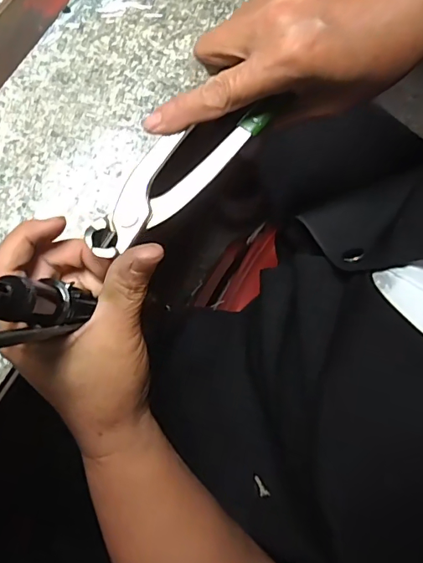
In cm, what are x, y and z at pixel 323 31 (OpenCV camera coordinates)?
(5.1, -11.9, 20.7)

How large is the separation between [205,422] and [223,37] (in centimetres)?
36.8

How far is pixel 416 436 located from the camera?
21.8 cm

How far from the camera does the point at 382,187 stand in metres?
0.33

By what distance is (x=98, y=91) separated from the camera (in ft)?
1.10

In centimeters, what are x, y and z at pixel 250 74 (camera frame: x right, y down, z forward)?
(1.8, -10.3, 21.6)

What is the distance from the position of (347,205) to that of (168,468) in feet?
0.65

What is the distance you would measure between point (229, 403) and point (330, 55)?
14.27 inches

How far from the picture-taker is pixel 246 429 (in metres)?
0.48

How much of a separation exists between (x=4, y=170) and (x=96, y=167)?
7.0 cm

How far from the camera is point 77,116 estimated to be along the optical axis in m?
0.33

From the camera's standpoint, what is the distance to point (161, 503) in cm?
26.0

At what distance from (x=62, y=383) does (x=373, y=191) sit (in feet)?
0.76

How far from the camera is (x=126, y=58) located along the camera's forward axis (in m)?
0.34

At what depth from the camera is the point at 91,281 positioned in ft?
0.86

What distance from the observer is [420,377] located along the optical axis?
0.22m

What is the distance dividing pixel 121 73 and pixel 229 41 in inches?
5.81

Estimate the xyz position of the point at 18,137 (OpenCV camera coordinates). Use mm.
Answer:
(-149, -113, 326)
